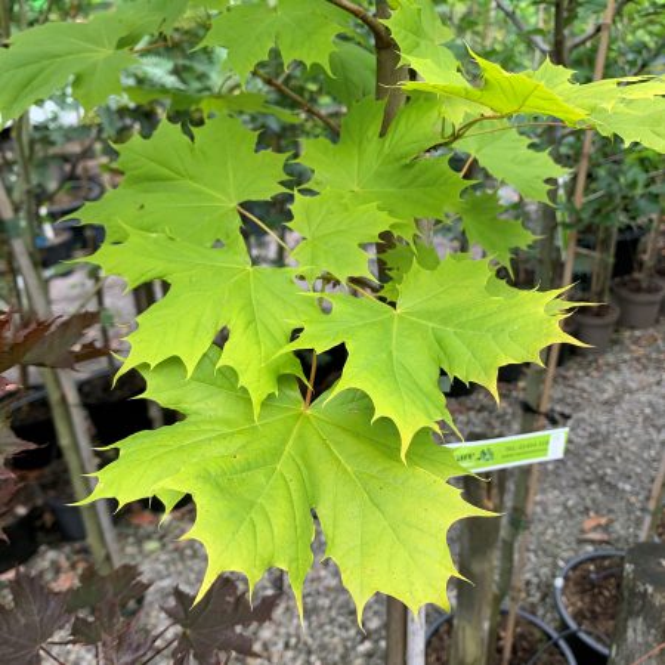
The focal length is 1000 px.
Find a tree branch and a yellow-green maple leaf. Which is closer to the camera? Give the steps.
Tree branch: at (297, 101), depth ≈ 53.5 cm
Yellow-green maple leaf: at (291, 483), depth ≈ 42.4 cm
Depths: 42.4 < 53.5
Closer to the camera: yellow-green maple leaf
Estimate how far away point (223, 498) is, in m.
0.414
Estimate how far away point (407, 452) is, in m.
0.428
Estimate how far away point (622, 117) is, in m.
0.431
